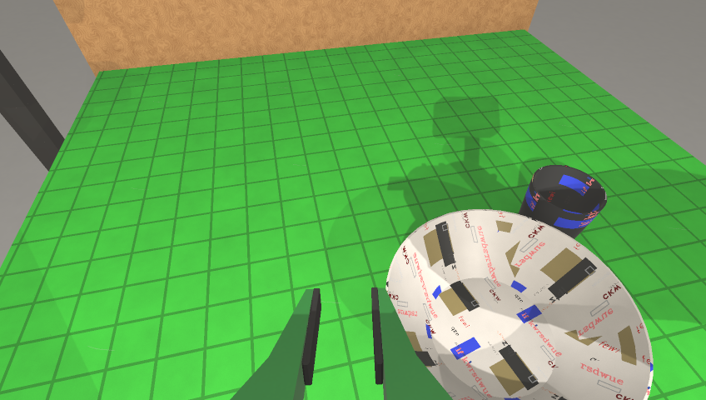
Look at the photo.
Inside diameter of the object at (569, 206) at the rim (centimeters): 7.2 centimeters
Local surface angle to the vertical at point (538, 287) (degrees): 40°
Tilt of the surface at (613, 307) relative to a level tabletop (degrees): 54°
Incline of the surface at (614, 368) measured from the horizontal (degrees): 52°
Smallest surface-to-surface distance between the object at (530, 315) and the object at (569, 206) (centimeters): 0.8 centimeters
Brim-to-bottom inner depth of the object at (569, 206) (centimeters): 7.8 centimeters
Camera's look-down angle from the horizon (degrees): 47°
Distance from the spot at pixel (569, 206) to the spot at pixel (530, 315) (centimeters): 15.1 centimeters
